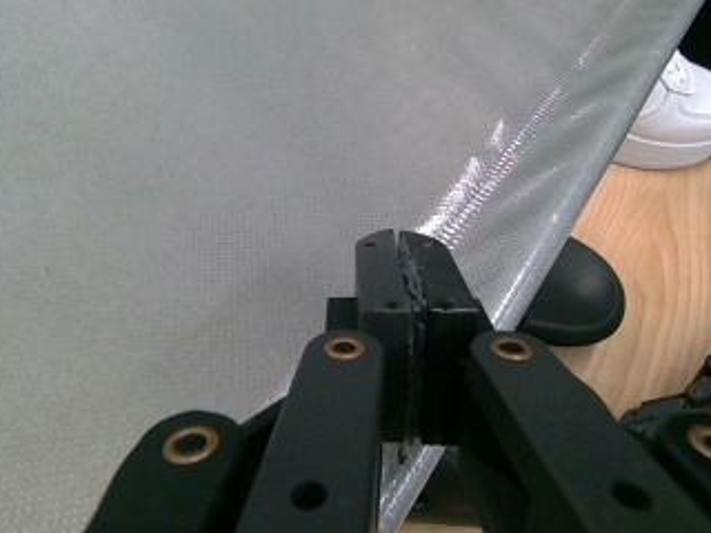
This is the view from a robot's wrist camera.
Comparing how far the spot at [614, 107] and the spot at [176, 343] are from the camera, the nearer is the spot at [176, 343].
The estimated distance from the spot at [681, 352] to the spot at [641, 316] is 3.7 cm.
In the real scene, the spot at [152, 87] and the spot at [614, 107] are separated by 15.9 cm, point to point.
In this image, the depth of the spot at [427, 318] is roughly 8.1 cm.
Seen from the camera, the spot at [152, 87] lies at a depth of 17.1 cm.
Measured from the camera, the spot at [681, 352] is 35.8 cm away.
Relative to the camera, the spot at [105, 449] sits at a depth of 10.8 cm.
